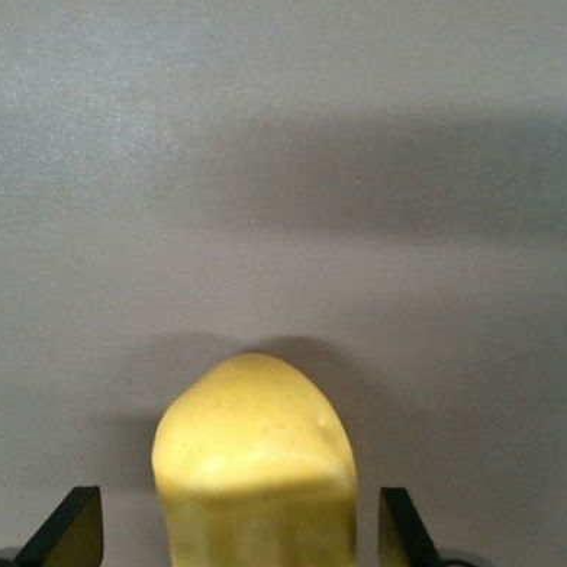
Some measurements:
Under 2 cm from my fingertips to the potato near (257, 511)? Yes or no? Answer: no
